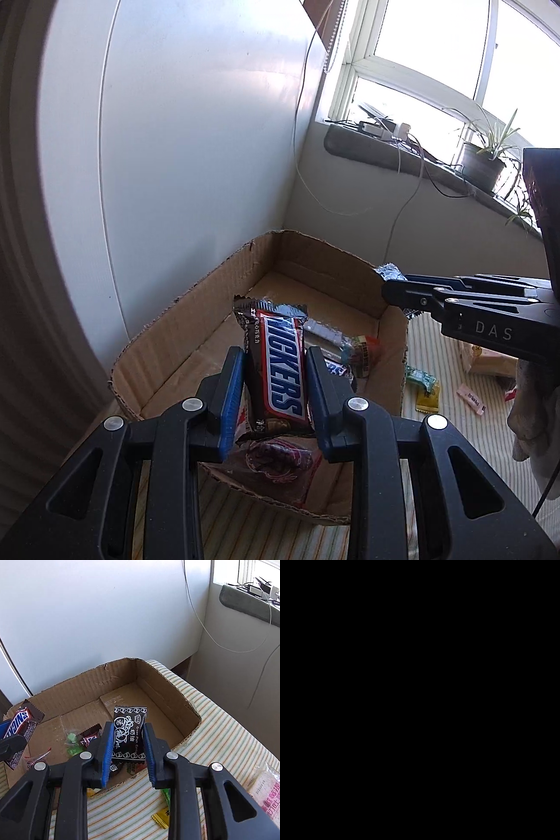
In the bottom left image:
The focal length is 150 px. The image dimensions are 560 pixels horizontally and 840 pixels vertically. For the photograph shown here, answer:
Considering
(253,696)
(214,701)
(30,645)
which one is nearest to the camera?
(30,645)

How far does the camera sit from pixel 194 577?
0.310 m

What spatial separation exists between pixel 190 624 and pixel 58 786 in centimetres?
52.9

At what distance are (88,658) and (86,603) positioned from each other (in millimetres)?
108

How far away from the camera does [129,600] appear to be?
245 millimetres

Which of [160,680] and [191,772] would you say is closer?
[191,772]

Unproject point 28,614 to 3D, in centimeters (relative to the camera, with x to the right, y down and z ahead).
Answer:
(-15.4, -11.8, 14.0)

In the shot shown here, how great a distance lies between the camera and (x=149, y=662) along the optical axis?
0.341 meters

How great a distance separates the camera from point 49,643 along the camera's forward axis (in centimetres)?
19.3

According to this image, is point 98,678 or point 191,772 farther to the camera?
point 98,678

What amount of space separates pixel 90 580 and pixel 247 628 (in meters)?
0.493

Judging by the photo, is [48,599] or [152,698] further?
[152,698]

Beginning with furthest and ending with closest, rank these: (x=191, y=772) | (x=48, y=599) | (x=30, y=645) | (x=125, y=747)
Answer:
(x=30, y=645) → (x=48, y=599) → (x=125, y=747) → (x=191, y=772)

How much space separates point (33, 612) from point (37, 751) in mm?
216

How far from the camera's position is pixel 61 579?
0.139 meters

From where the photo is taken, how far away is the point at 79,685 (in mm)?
233

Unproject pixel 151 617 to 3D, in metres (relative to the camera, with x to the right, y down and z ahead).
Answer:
(0.031, -0.191, 0.314)

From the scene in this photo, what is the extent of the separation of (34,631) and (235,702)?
69.9 centimetres

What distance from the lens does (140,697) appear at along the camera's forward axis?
0.271 m

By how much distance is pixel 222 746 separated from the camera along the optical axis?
0.212 metres

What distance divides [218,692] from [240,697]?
114 millimetres

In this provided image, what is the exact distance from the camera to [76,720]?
0.238m

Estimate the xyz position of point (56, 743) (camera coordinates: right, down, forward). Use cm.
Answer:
(-13.2, 7.2, 20.6)
